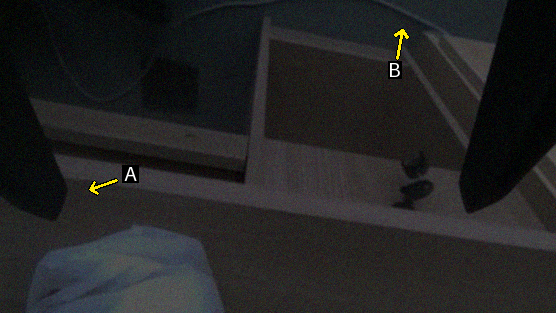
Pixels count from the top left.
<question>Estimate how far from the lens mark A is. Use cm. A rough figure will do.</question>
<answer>39 cm</answer>
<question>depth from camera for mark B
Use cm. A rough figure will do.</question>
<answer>100 cm</answer>
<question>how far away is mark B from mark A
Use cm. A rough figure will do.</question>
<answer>76 cm</answer>
